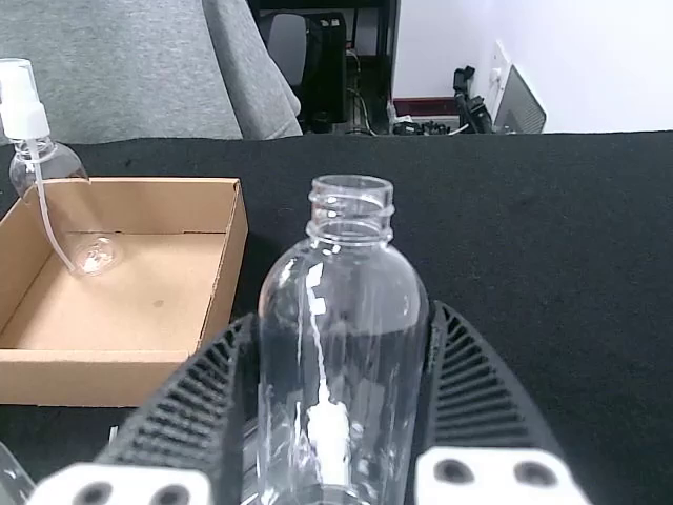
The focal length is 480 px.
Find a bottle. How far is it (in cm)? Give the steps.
Pixel: (344, 300)
Edge pixels: (259, 339), (426, 340)
Span in pixels = √((426 − 259)² + (340 − 339)²) = 167 px
True span ≈ 4.2 cm
Distance = focal length × true span ÷ span in pixels = 480 × 4.2 ÷ 167 = 12.1 cm
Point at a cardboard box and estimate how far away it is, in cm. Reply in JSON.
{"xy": [99, 341], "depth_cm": 30.8}
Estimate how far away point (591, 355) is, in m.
0.289
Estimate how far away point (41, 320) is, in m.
0.322
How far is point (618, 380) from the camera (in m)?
0.277
